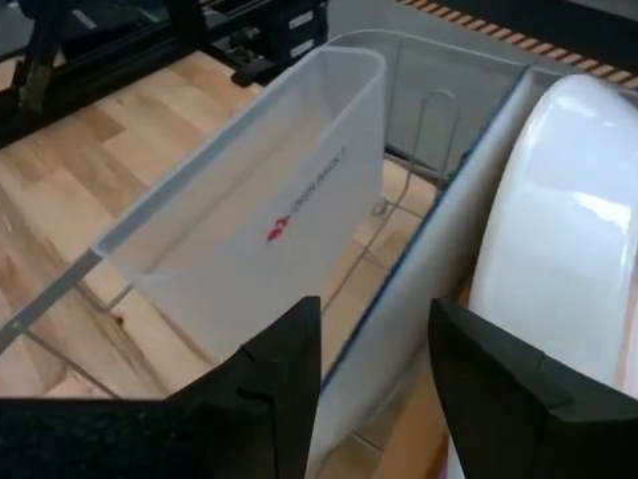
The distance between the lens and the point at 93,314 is 0.343 m.
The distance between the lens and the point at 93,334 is 0.332 m.
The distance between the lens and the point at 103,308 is 0.341 m.
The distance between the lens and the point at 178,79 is 0.544 m.
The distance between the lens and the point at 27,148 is 0.479 m.
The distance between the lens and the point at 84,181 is 0.440 m.
